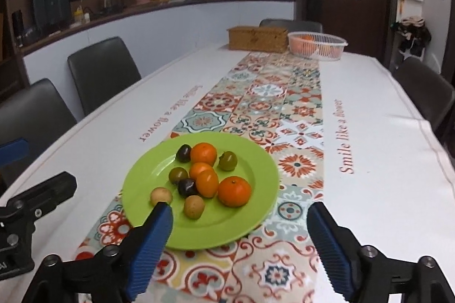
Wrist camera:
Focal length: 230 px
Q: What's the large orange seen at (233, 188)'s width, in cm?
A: 4.1cm.
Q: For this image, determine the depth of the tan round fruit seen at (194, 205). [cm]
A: 26.0cm.
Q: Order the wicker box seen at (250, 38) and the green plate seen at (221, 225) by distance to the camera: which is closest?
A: The green plate.
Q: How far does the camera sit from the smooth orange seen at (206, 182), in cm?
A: 28.1cm.
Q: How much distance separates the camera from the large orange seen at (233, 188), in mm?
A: 271mm.
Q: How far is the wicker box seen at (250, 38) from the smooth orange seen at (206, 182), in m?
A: 0.822m.
